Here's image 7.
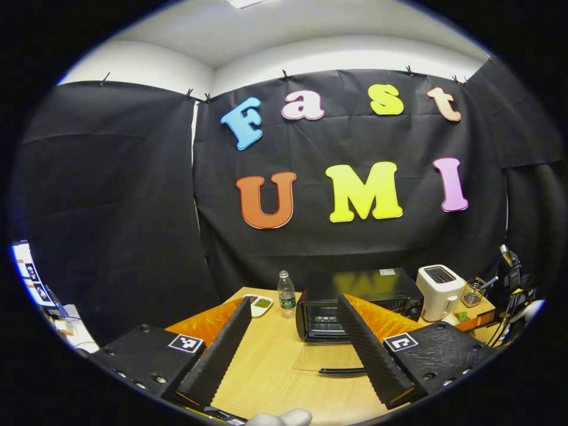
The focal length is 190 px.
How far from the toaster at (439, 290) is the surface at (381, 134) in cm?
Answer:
74.3
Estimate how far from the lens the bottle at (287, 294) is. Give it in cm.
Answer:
56.1
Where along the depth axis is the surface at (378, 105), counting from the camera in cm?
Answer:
69.1
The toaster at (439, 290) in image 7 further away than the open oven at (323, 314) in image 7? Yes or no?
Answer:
No
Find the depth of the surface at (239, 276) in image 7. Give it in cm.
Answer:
92.8
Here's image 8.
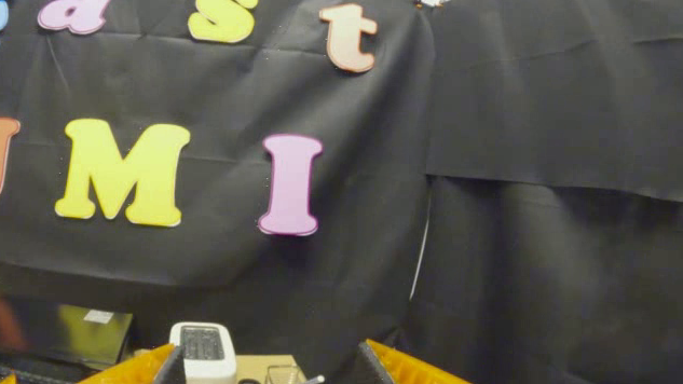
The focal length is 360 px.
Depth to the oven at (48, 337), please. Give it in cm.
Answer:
37.4
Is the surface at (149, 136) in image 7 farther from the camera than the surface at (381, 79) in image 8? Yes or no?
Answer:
No
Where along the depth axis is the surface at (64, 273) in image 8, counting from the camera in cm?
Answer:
64.2
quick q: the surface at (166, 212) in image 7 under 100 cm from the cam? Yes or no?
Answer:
Yes
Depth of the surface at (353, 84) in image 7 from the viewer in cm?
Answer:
70.4
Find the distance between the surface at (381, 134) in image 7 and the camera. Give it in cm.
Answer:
70.3
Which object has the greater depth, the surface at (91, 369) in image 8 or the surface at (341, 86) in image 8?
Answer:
surface at (341, 86) in image 8
